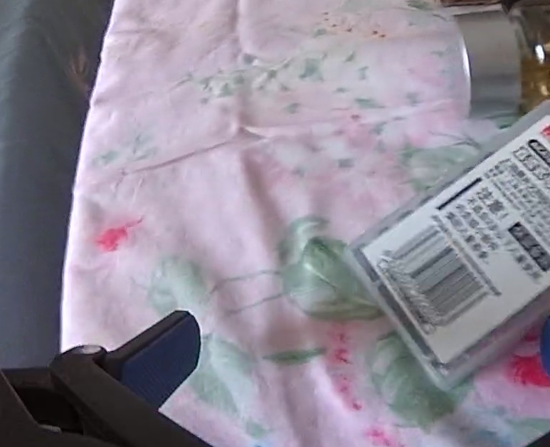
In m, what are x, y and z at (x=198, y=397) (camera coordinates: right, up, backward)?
(-0.026, -0.055, -0.161)

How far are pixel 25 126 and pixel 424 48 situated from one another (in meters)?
0.370

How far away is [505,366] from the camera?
0.464 ft

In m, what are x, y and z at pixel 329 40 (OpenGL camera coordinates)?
(0.024, 0.085, -0.236)

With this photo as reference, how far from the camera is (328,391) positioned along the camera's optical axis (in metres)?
0.152

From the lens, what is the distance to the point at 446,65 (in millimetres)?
212

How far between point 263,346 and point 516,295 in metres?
0.079

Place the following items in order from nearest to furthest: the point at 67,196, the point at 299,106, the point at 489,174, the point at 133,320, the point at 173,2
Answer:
the point at 489,174 < the point at 133,320 < the point at 299,106 < the point at 173,2 < the point at 67,196

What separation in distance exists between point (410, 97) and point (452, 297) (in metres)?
0.096

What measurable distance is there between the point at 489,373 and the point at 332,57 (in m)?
0.153

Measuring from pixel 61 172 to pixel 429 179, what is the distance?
38.9 centimetres

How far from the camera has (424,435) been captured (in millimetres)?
137

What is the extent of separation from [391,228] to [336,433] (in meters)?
0.066

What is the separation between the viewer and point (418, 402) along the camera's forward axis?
14.3 centimetres

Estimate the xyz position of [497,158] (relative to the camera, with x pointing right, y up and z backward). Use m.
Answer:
(0.070, 0.020, -0.156)

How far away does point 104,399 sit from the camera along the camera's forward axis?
8.3 centimetres

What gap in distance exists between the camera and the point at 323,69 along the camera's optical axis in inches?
8.91

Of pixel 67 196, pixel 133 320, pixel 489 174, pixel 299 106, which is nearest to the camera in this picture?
pixel 489 174

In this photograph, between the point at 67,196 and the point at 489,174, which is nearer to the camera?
the point at 489,174

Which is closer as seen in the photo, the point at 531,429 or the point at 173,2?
the point at 531,429

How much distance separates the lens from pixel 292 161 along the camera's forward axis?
0.665ft

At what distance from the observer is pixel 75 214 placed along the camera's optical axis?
0.220 meters

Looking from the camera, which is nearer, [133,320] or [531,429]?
[531,429]
